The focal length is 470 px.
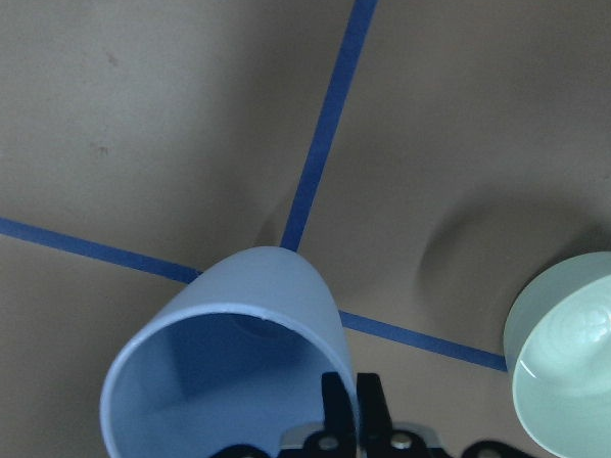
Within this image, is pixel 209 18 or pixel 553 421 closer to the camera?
pixel 209 18

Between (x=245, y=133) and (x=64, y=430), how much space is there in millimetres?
230

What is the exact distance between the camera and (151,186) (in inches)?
9.78

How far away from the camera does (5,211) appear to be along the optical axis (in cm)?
25.6

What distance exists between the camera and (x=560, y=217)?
0.25 meters

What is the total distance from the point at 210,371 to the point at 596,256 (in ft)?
0.67

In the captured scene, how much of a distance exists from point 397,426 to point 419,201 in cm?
14.4

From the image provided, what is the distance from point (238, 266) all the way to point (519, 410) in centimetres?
16.0

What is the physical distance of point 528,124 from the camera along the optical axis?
9.05 inches

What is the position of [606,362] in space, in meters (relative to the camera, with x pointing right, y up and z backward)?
(0.177, -0.079, -0.274)

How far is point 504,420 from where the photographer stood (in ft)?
0.96

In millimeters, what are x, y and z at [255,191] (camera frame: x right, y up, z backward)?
(-26, 19, -247)

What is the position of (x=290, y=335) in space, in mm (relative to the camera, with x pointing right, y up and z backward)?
(-8, -56, -249)

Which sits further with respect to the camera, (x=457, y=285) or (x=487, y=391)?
(x=487, y=391)

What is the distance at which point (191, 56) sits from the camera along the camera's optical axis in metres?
0.23

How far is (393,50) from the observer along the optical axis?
0.22 meters

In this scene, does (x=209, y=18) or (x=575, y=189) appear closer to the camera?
(x=209, y=18)

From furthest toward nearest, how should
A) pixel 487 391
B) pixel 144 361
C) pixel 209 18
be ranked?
pixel 487 391 > pixel 209 18 > pixel 144 361

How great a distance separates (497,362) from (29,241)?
276 mm

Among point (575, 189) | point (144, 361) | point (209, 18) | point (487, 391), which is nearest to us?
point (144, 361)

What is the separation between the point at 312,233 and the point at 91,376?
0.17 m

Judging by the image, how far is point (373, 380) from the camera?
151 millimetres

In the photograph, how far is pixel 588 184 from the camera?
23.9 cm
